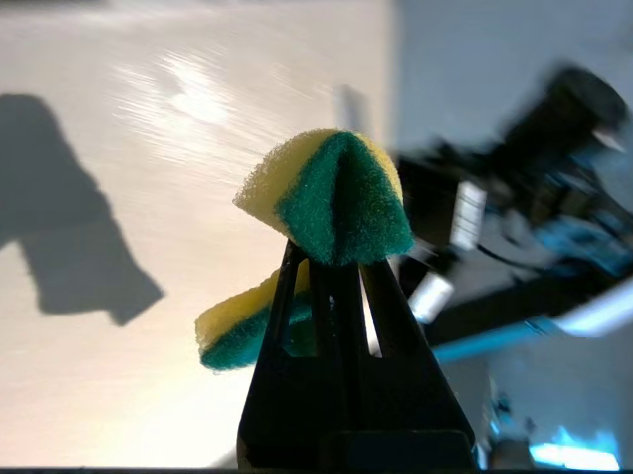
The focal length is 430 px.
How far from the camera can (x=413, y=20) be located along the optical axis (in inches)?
20.63

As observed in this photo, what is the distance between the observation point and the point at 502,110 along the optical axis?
0.56 metres

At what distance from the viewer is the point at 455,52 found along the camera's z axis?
53.1 cm

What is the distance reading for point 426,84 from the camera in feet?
1.85

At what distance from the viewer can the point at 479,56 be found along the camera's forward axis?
0.53m

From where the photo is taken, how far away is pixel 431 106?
578mm

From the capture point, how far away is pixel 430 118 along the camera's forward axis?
1.931 feet
